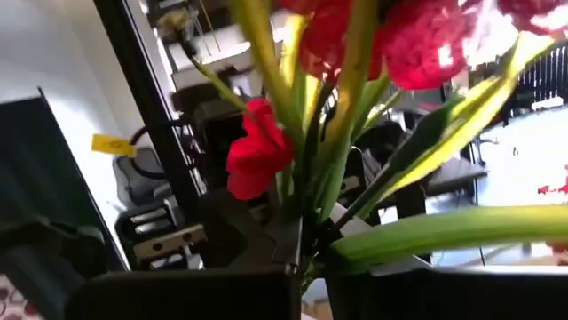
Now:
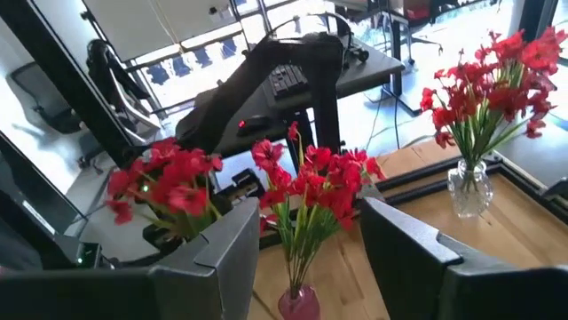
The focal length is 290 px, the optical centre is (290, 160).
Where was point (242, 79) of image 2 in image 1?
moved
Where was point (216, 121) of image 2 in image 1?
moved
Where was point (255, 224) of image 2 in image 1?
on the gripper
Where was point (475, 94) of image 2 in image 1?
out of view
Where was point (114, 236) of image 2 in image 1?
out of view
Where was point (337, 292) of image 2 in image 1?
out of view
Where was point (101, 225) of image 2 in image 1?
hidden
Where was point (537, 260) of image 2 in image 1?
out of view
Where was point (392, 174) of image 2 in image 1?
hidden
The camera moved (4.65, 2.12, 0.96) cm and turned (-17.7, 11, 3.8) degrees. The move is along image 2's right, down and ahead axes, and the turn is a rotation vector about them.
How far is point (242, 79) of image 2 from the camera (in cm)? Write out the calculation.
Same point in image 1: it moved, so can't triangulate
Depth by eye ≈ 45.1 cm
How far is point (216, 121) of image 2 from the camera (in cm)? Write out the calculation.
Same point in image 1: it moved, so can't triangulate
Depth by eye ≈ 45.7 cm
